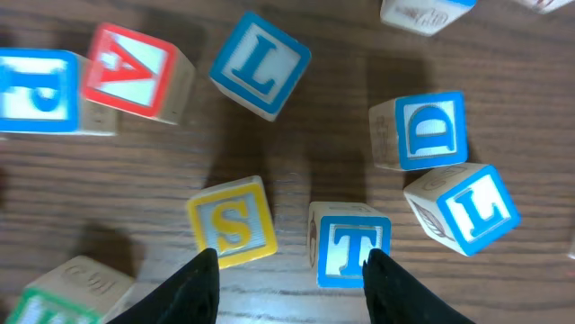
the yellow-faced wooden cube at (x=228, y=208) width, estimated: 3 centimetres
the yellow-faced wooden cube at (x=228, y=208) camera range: 12 centimetres
